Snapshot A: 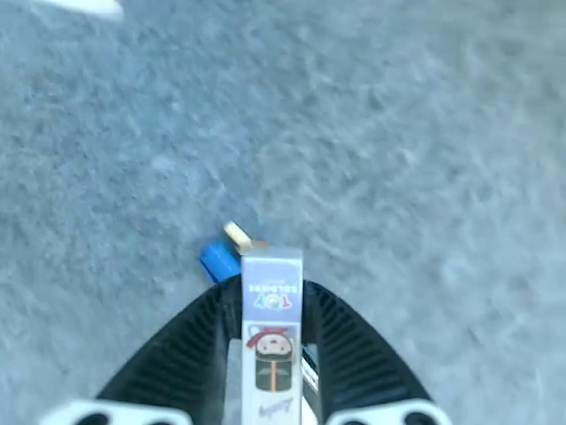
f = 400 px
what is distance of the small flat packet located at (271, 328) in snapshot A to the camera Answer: 4.5 inches
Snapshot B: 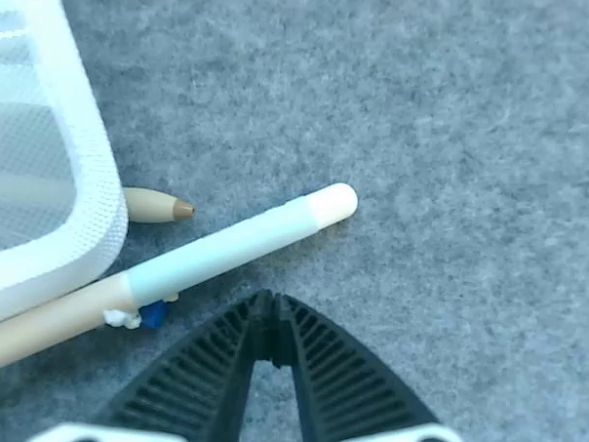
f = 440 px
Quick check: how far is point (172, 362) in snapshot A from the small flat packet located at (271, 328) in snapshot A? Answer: 1.3 inches
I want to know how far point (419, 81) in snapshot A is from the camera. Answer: 6.5 inches
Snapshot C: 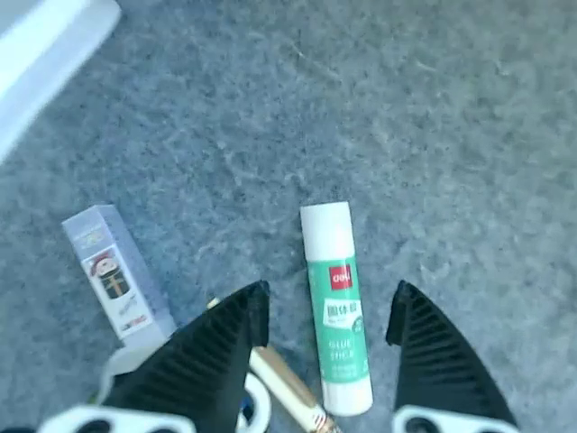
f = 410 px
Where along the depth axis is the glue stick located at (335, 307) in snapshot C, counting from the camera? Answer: 6.1 inches
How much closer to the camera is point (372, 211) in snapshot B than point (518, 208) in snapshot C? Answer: 1.2 inches
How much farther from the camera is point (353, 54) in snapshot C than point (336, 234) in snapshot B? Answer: 1.3 inches
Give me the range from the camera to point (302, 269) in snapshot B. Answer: 5.6 inches
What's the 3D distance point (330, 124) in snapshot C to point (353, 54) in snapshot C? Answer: 1.3 inches
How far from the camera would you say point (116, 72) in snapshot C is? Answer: 7.0 inches
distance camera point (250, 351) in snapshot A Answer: 4.5 inches
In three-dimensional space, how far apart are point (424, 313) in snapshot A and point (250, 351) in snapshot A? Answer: 4.1 inches
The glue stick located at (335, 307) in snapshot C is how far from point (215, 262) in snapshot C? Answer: 2.2 inches
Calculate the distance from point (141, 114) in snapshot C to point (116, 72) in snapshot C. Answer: 0.8 inches
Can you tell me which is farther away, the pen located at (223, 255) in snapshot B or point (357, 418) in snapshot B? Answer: the pen located at (223, 255) in snapshot B
